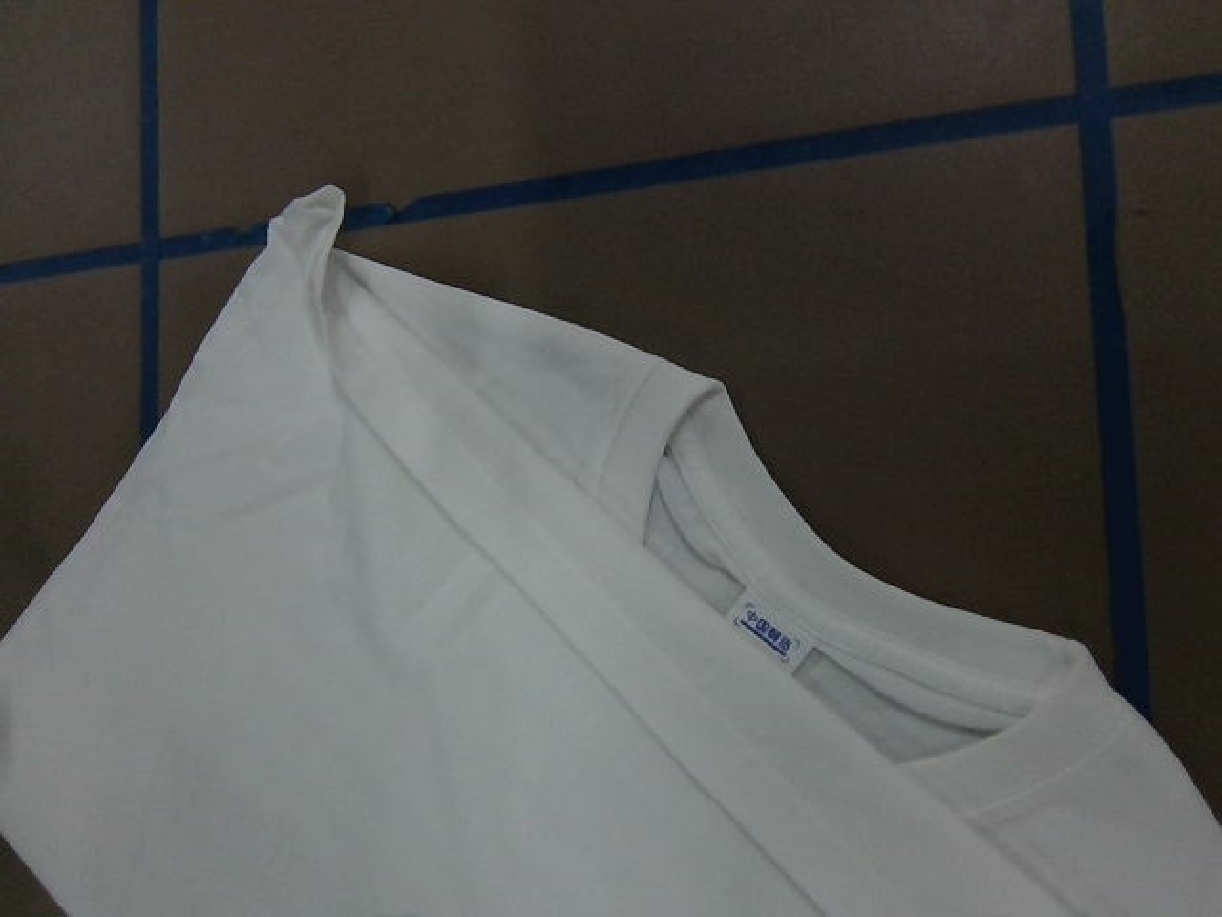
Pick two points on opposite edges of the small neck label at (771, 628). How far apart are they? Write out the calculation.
Physical size ~ 2.9 cm
Endpoints: (737, 602), (805, 655)
Size in the image = sqrt((805 - 737)**2 + (655 - 602)**2) = 86 px
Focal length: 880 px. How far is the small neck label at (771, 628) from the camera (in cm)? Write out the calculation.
Depth = focal length * physical size / size in the image = 880 * 2.9 / 86 = 29.7 cm
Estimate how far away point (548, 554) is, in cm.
33.3
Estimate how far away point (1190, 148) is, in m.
0.29
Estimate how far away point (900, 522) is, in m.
0.31
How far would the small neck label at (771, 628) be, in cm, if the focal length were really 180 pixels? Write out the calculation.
Depth = focal length * physical size / size in the image = 180 * 2.9 / 86 = 6.1 cm
